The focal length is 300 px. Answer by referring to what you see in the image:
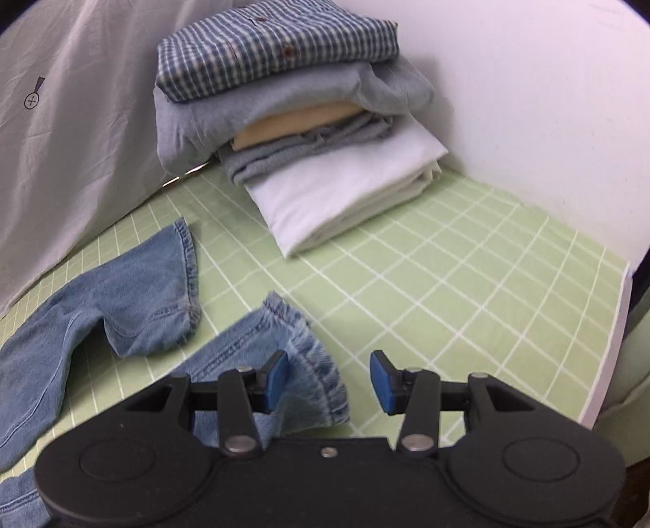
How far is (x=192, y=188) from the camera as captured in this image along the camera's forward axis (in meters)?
0.478

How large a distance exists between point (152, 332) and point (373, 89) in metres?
0.338

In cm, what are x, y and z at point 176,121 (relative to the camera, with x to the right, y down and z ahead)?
(-16.1, -16.5, 25.6)

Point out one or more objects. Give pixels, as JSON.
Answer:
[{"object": "grey sheet", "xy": [81, 122]}]

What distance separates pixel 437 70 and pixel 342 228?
274 mm

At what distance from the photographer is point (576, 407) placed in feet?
0.539

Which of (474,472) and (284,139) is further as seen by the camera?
(284,139)

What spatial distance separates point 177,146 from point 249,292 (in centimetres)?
17.3

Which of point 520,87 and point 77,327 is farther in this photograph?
point 520,87

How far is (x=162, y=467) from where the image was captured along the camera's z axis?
0.042 metres

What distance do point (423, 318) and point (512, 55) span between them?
33.1cm

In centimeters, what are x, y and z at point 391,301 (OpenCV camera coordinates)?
(5.4, 2.0, 26.4)

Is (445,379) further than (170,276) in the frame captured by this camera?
No

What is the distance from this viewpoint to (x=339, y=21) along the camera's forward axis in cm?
24.2

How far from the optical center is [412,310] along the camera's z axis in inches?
10.04

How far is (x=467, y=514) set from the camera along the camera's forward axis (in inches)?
1.36

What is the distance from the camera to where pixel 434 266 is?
288 millimetres

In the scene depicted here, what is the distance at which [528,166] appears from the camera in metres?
0.313
